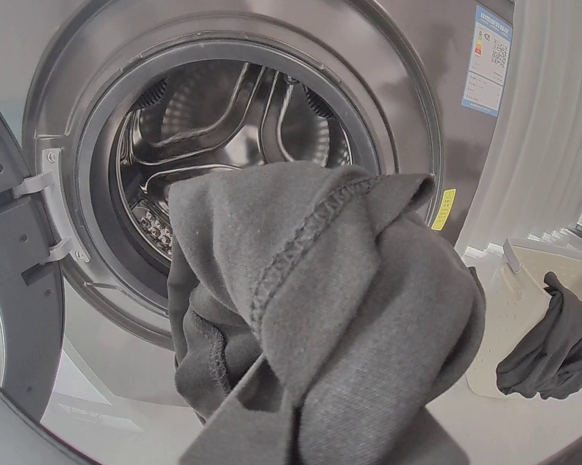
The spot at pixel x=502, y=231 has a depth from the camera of 0.995 m.
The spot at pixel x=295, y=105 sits 0.449 m from the camera.
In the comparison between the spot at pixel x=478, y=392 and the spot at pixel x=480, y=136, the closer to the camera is the spot at pixel x=480, y=136.
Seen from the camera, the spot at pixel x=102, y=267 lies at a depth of 0.252 m.
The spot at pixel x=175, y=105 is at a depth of 0.424 m.
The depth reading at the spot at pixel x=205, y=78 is 0.399 m.
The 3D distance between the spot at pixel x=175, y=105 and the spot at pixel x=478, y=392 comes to 0.975 m.
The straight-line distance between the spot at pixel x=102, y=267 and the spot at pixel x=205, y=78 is 0.374 m.
